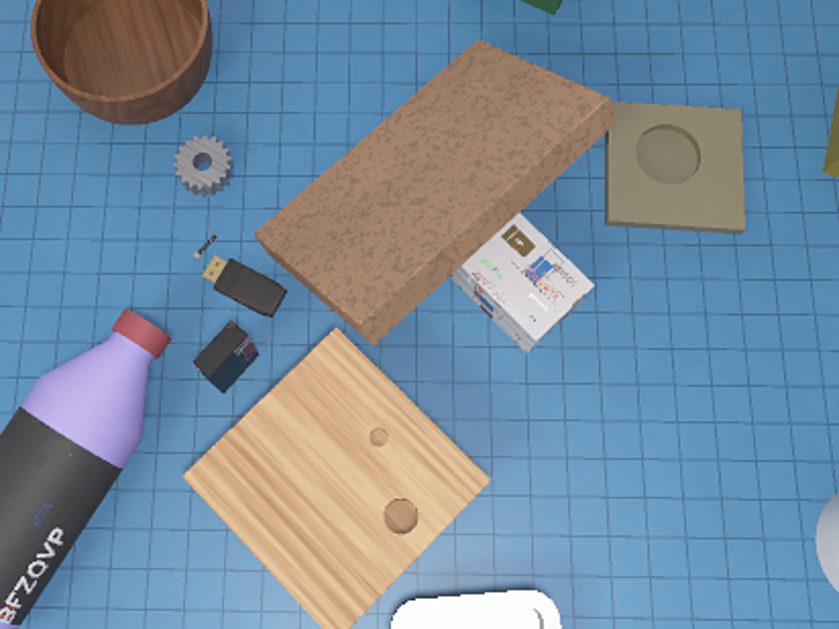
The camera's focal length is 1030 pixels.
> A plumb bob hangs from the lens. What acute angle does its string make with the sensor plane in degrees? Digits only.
76
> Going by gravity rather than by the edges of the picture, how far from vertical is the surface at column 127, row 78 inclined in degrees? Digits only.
90
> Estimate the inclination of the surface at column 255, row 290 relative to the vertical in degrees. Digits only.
90
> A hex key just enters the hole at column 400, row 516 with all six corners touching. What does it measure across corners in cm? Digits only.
2
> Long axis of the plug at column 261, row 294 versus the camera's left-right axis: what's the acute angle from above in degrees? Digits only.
28
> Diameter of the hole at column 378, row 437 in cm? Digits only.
1
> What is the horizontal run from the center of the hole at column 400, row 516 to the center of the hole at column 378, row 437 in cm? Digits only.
4
